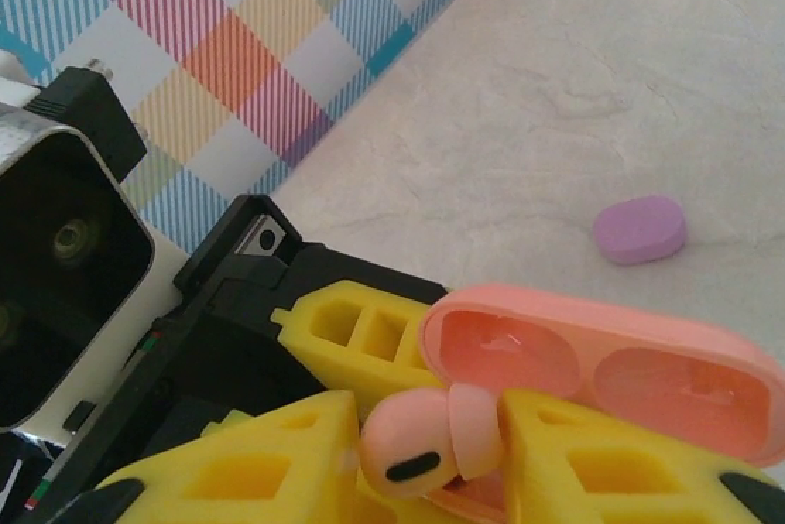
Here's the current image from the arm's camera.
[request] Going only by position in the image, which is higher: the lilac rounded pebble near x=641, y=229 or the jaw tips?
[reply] The lilac rounded pebble near x=641, y=229.
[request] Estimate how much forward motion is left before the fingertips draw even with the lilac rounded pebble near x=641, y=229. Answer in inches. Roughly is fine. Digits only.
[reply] 10
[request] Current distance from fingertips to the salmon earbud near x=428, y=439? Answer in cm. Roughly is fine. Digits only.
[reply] 1
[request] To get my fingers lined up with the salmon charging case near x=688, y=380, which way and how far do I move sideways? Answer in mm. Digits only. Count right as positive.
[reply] 41
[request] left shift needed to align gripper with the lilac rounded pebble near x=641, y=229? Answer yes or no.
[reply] No.
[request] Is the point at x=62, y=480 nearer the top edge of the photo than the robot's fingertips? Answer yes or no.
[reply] No.
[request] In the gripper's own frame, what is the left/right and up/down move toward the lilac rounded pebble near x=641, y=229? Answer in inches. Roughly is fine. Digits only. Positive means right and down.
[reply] (6, 4)
